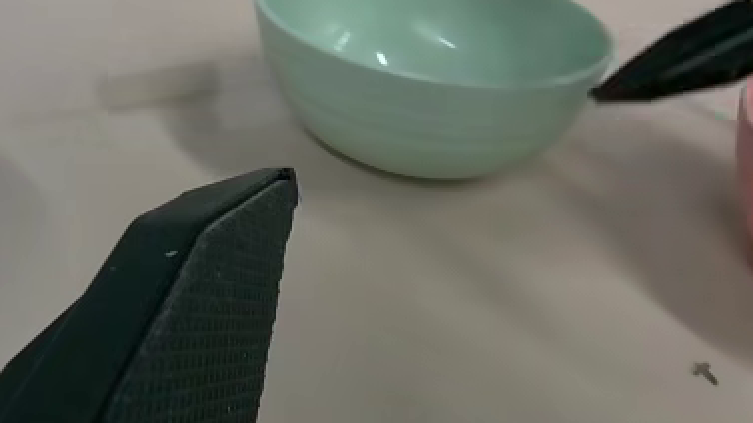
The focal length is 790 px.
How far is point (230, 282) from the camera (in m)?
0.079
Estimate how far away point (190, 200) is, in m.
0.085
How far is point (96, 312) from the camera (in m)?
0.064
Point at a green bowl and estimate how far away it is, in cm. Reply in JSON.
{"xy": [428, 54], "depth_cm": 36.4}
